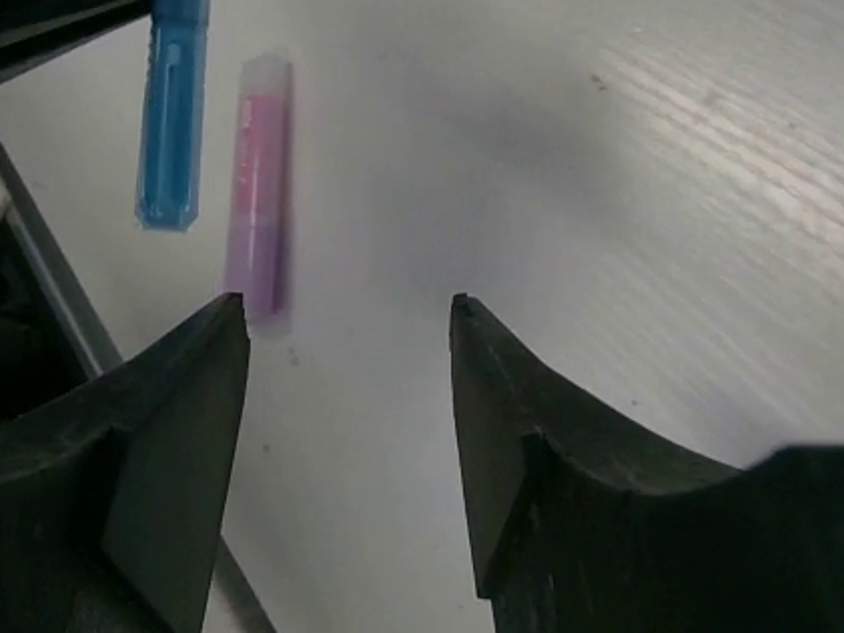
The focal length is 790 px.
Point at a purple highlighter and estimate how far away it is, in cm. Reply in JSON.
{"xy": [259, 201], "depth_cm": 33.0}
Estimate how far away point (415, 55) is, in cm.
30.5
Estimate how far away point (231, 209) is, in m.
0.338
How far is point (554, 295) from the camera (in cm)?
25.3
